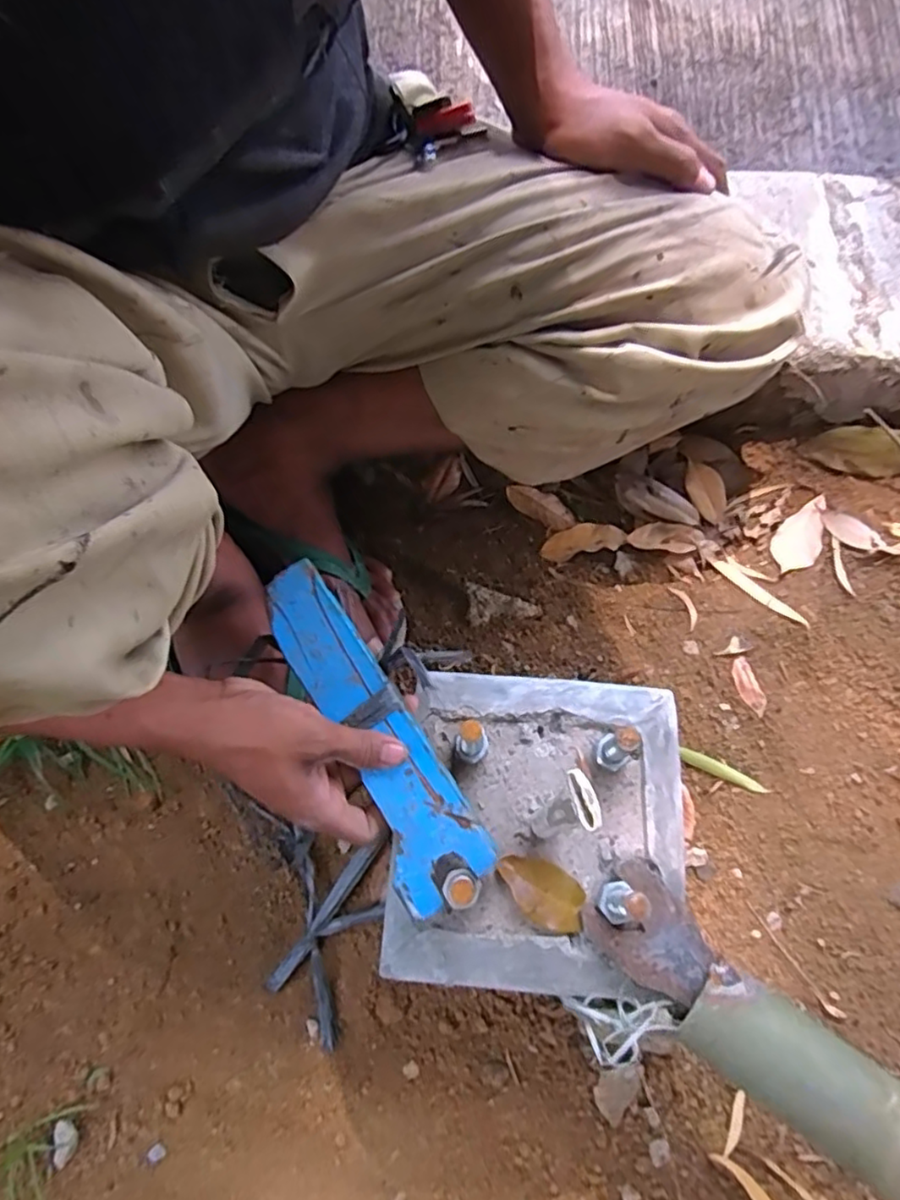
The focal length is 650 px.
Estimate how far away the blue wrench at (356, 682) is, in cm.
43.3
